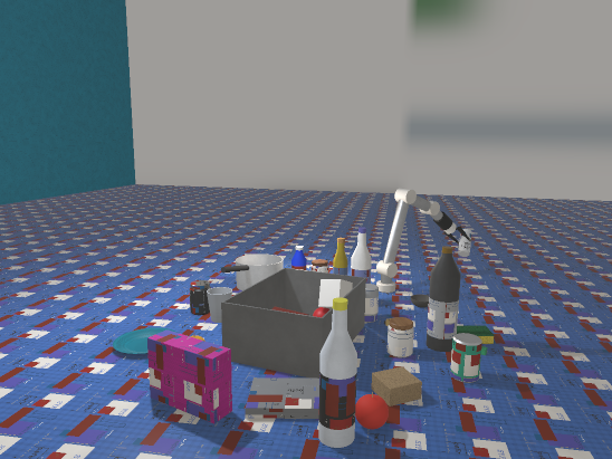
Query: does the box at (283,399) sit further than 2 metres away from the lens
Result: no
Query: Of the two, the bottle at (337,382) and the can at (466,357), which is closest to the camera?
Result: bottle
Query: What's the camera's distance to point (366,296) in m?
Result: 1.59
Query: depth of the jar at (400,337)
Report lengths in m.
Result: 1.33
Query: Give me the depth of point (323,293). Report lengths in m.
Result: 1.51
